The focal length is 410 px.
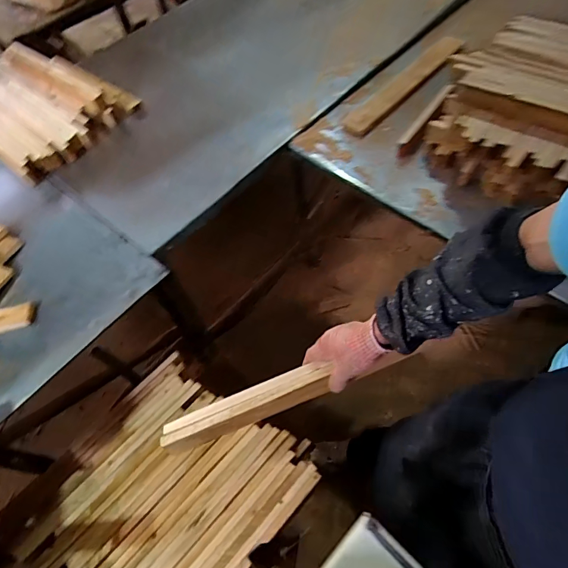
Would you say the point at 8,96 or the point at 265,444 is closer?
the point at 265,444

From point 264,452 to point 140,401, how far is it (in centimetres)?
35.1

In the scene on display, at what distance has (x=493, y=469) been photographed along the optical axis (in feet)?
1.392

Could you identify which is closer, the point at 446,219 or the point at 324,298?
the point at 446,219

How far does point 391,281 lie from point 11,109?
145.3 cm

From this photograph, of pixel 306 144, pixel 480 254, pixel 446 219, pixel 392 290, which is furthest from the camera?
pixel 392 290

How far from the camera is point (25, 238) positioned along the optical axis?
1012mm

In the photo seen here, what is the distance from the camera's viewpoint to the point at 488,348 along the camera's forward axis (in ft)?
4.496

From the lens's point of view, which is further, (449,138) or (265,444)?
(449,138)

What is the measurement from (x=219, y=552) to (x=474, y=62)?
4.025 feet

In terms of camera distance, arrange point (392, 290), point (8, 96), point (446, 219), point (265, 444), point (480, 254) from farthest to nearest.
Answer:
point (392, 290) > point (8, 96) > point (446, 219) > point (265, 444) > point (480, 254)

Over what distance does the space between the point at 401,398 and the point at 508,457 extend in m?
1.054

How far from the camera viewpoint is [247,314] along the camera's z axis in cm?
151.3

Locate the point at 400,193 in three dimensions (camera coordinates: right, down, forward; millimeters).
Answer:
(292, -226, 1029)

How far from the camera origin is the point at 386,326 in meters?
0.565

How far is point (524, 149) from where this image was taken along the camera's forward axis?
907mm

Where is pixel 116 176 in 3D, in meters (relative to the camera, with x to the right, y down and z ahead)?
(-0.572, -0.367, 1.399)

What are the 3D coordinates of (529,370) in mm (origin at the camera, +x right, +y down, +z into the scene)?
(816, 288, 1362)

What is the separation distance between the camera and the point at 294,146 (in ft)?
3.756

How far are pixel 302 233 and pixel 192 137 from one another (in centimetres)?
56.9

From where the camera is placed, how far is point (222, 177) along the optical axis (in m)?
1.350

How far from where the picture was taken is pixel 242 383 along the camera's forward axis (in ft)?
5.083

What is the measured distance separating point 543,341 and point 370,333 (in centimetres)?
103.4
